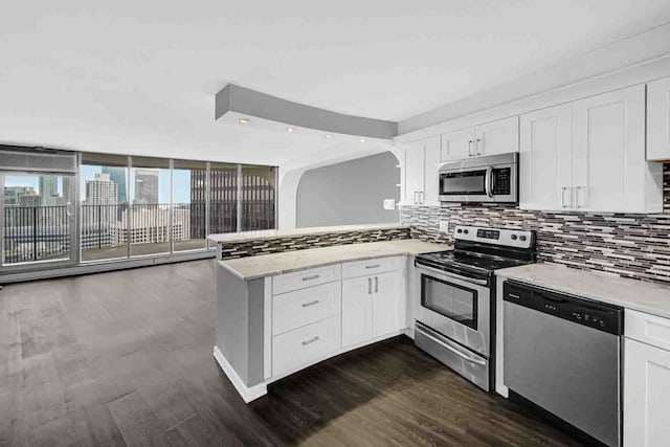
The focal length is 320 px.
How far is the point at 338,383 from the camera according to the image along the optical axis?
2.42 meters

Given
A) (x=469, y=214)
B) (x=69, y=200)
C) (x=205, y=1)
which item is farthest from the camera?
(x=69, y=200)

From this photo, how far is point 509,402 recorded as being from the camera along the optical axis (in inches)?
86.1

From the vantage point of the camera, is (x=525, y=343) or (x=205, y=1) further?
(x=525, y=343)

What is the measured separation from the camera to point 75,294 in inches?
183

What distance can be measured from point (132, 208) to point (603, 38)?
25.3ft

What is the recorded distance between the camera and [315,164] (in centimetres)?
663

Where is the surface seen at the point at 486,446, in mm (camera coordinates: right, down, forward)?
(851, 1255, 1794)

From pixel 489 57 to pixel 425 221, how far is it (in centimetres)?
191

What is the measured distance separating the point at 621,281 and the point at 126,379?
3568mm

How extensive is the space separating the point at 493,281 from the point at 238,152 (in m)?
5.25

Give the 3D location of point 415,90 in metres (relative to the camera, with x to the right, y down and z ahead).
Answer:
(0.70, -1.16, 2.78)

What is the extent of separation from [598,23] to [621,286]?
1.51 metres

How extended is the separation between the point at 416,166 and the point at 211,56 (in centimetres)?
225

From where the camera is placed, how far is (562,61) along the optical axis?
7.32 ft

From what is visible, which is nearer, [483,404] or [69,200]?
[483,404]

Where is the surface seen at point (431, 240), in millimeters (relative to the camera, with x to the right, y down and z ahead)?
(1100, 190, 3621)

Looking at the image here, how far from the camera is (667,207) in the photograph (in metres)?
1.92

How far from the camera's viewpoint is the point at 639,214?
204 cm

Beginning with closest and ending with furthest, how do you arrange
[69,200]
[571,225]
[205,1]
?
[205,1] → [571,225] → [69,200]

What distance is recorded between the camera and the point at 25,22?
1731 mm

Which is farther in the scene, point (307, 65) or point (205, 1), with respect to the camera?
point (307, 65)

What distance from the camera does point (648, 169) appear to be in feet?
6.09
